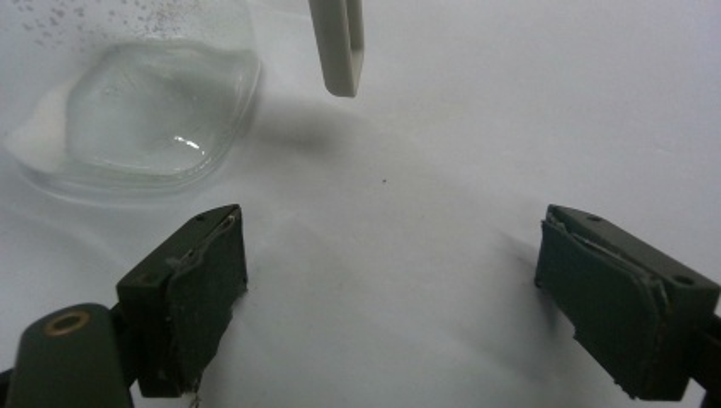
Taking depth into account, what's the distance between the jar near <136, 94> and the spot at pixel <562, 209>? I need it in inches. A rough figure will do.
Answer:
roughly 6 in
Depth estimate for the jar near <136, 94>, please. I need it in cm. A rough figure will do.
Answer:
The jar near <136, 94> sits about 13 cm away.
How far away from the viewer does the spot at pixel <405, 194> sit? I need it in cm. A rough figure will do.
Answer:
11 cm or so.
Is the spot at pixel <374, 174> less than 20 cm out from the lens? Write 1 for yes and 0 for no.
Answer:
1
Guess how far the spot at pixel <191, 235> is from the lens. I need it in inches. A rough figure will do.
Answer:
The camera is 3 in from the spot at pixel <191, 235>.
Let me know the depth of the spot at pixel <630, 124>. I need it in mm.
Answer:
129 mm or so.
